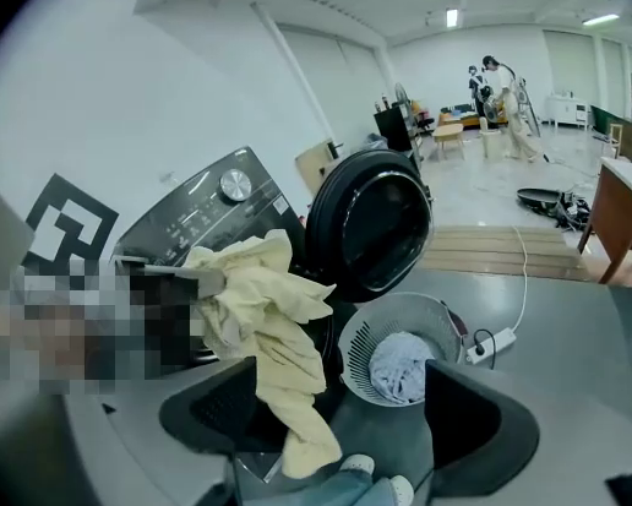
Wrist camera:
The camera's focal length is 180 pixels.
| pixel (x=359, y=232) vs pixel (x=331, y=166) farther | pixel (x=331, y=166) |
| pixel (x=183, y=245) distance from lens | 28.5 centimeters |
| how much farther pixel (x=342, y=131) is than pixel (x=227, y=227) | 187.4 centimeters |
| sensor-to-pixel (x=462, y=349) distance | 31.7 centimeters |
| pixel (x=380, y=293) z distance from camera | 57.1 centimeters |
